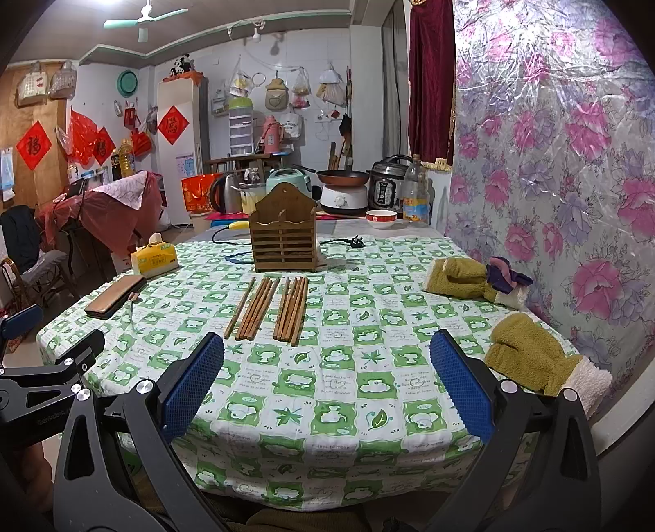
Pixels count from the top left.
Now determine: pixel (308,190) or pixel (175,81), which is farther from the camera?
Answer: pixel (175,81)
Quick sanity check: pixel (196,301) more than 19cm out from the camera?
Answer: Yes
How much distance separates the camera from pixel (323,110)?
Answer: 231.5cm from the camera.
